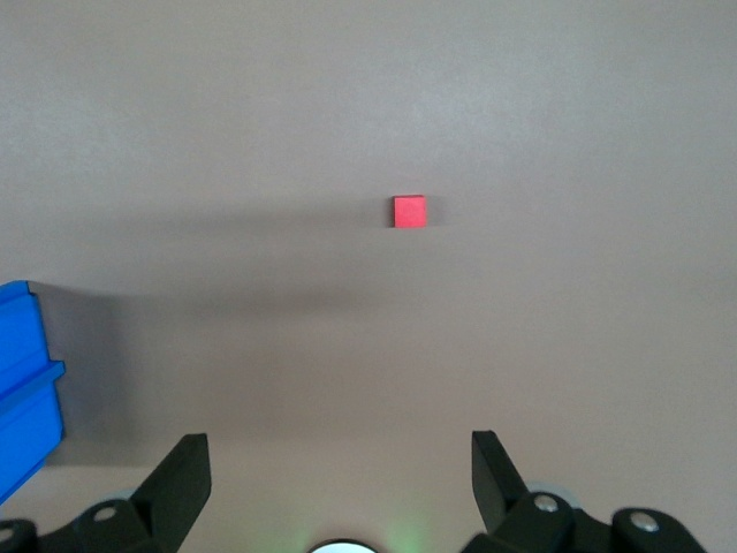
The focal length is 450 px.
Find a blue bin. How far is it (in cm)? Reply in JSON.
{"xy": [29, 406], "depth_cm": 56.5}
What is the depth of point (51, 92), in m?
0.519
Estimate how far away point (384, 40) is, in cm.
49.8
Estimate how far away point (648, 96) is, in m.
0.506
